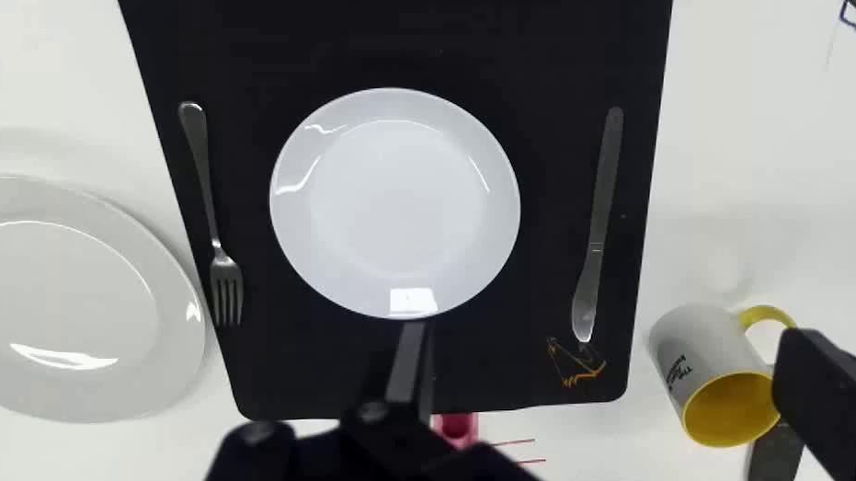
1. Can I get the width of the small white plate at (395, 206)? Tell me briefly.
The small white plate at (395, 206): about 190 millimetres.
2. Distance from camera: which is greater, the knife at (600, 224) or the black placemat at (468, 23)? Tell me briefly.
The more distant is the knife.
